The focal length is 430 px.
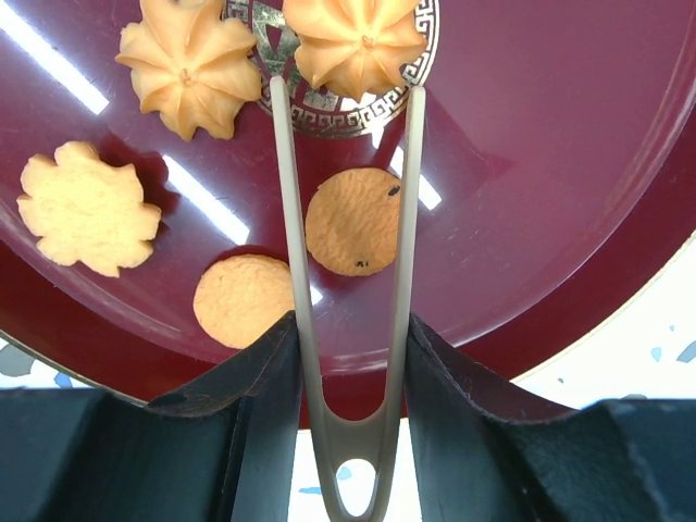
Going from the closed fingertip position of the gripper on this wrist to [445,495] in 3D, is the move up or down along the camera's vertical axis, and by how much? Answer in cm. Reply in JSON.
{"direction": "down", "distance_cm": 2.4}

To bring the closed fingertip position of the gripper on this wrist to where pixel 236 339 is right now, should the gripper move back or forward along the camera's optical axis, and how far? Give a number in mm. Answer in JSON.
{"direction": "forward", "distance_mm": 25}

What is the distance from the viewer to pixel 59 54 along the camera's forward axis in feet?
0.434

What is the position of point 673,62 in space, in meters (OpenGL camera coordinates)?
(0.117, 0.076, -0.156)

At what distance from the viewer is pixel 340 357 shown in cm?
19.2

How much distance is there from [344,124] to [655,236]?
0.129m

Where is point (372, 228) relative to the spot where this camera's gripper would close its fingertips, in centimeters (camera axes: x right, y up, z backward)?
(0.7, 3.2, -1.2)

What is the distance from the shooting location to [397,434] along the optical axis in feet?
0.433

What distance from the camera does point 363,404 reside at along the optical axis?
0.605 feet

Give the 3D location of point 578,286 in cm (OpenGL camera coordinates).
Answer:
(9.5, -0.8, -18.3)

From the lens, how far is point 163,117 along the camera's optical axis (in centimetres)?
13.9

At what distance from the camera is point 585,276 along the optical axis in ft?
0.599

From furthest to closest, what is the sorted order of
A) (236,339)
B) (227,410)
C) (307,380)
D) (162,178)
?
(236,339)
(162,178)
(307,380)
(227,410)

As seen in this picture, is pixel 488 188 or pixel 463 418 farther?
pixel 488 188

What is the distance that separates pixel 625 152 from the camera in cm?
16.8

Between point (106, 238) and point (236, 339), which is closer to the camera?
point (106, 238)

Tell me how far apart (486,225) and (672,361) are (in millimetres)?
141

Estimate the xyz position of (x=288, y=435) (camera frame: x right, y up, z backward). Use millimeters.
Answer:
(-17, -43, -108)

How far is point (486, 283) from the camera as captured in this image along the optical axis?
0.186 m

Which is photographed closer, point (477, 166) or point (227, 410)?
point (227, 410)

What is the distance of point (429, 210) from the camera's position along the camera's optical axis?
169 mm

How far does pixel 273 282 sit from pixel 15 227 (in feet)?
0.307

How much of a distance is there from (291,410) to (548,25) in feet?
0.495

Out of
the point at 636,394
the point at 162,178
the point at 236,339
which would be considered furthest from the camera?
the point at 636,394

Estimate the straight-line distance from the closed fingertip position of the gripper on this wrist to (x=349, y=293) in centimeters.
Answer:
3.1

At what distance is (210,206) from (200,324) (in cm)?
5.1

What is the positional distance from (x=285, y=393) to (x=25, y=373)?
0.499 feet
